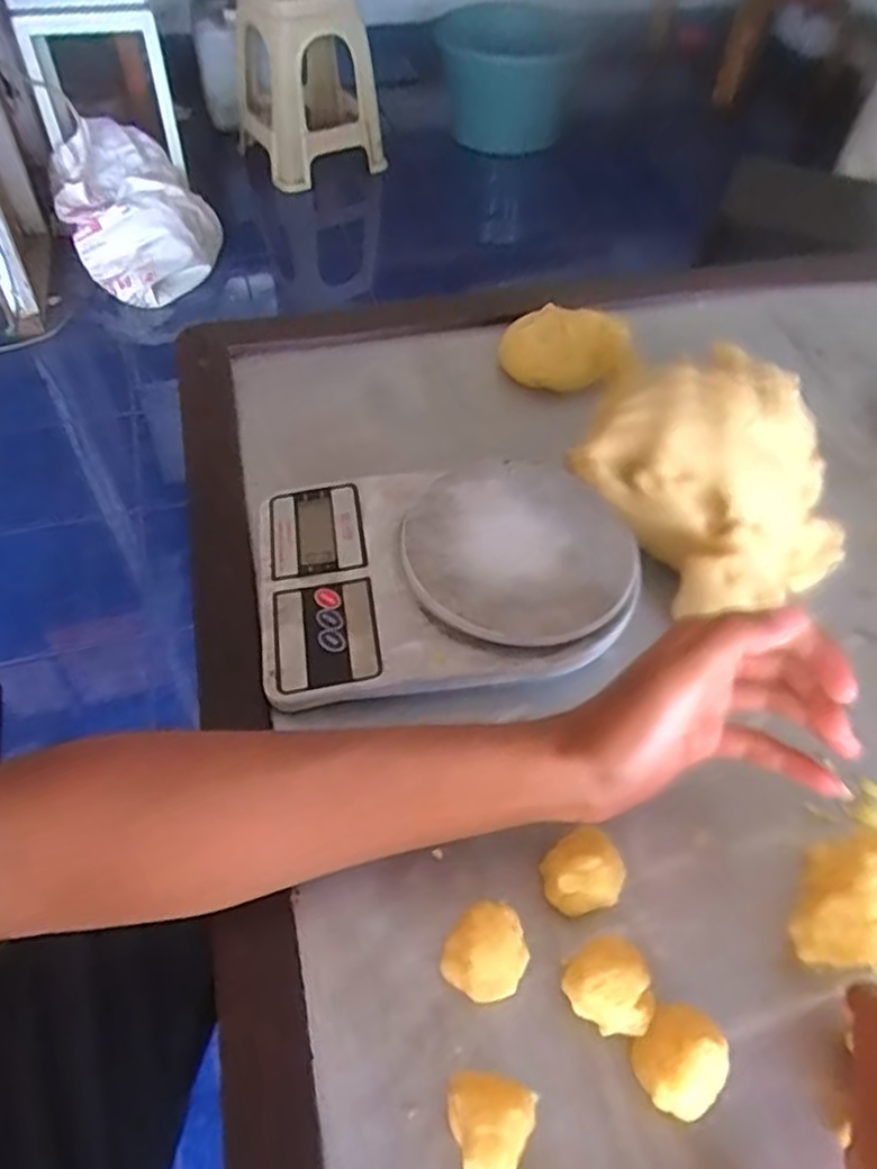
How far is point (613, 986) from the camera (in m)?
0.309
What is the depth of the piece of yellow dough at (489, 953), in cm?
33.1
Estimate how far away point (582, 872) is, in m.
0.338
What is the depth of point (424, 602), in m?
0.435
